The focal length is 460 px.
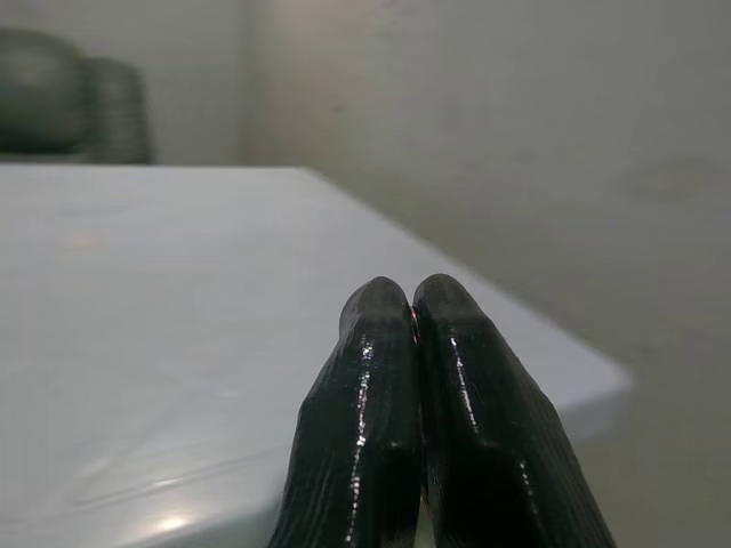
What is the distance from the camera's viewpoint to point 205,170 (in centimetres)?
86.4

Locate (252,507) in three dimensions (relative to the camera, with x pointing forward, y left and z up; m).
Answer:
(0.207, 0.051, -0.107)

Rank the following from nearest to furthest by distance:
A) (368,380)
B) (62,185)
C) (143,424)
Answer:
1. (368,380)
2. (143,424)
3. (62,185)

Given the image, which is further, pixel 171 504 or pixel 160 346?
pixel 160 346

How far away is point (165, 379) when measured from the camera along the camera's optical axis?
0.936ft

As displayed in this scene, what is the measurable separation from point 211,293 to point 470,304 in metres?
0.345

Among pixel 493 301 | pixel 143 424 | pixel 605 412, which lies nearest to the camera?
pixel 143 424

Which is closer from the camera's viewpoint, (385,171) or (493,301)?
(493,301)

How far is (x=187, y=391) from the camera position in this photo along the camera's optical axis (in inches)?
10.92

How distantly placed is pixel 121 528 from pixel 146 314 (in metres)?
0.191

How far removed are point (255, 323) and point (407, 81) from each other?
1.946 feet

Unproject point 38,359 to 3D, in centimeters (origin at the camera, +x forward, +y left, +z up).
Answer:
(29.8, 21.0, -5.8)

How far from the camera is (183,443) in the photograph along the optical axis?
23.9cm

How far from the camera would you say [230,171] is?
85.3 cm

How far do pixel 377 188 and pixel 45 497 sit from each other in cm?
73.3

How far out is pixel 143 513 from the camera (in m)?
0.201

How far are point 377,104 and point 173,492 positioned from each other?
0.766m

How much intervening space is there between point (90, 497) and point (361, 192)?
76.2cm

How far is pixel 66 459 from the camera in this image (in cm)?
22.4

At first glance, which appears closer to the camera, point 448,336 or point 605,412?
point 448,336

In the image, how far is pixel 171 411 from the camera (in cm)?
26.0

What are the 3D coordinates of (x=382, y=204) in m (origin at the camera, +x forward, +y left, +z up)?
(0.867, -0.029, 0.119)

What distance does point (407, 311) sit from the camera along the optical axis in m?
0.086
